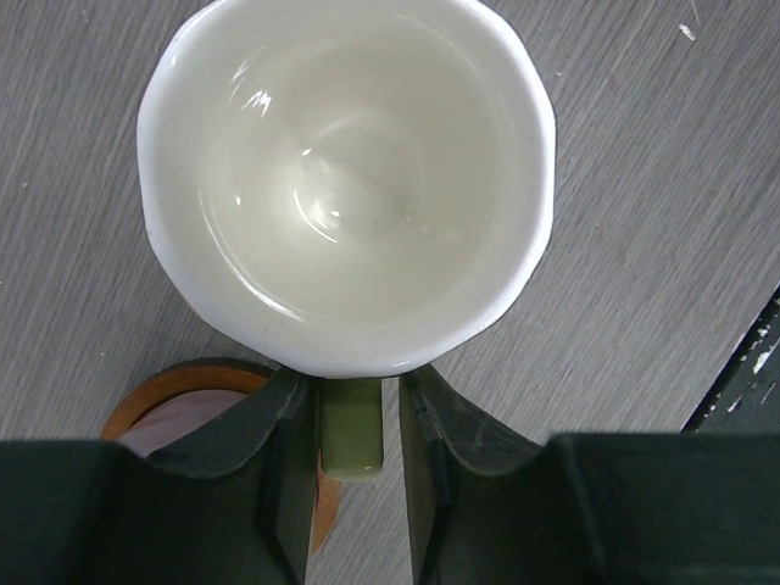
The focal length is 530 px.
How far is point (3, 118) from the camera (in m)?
0.21
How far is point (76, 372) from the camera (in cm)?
23.4
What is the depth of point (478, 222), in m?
0.11
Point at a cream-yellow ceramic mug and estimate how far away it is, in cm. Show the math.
Location: (347, 116)
Opposite edges: (198, 312), (524, 49)
Apparent span = √((524 − 198)² + (312 − 49)²) = 419 px
Actual span ≈ 8.2 cm
Distance = focal length × actual span ÷ apparent span = 530 × 8.2 ÷ 419 = 10.4 cm
